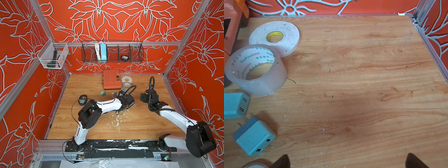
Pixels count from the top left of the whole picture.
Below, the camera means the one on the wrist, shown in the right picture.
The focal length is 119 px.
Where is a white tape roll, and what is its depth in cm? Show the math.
Location: (290, 42)
Edge pixels: (256, 28), (298, 45)
Size in pixels = √((298 − 256)² + (45 − 28)²) = 45 px
Physical size ≈ 12.7 cm
Depth = focal length × physical size ÷ size in pixels = 119 × 12.7 ÷ 45 = 33.6 cm
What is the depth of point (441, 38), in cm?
39.3
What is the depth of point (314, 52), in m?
0.316
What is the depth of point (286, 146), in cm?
21.2
